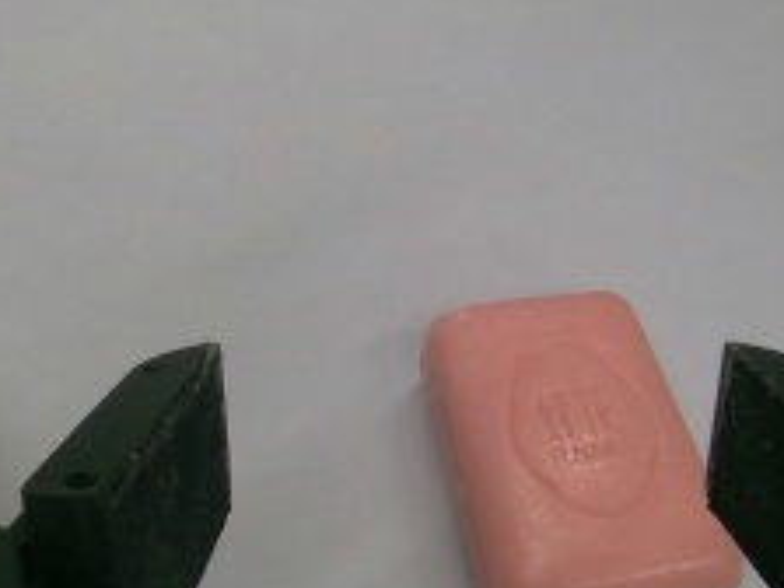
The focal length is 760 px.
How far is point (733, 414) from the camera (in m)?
0.095
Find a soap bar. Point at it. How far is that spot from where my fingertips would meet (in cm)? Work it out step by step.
Where the fingertips would meet: at (453, 400), depth ≈ 11.4 cm
Soap bar: at (603, 547), depth ≈ 15.0 cm
Forward = object depth - fingertip depth = 15.0 - 11.4 = 3.6 cm
Right of the fingertips ≈ 3.3 cm
Down from the fingertips ≈ 3.2 cm
Straight-line distance = √(forward² + right² + down²) = √(3.6² + 3.3² + 3.2²) = 5.8 cm
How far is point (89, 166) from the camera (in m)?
0.238
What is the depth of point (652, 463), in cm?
16.1
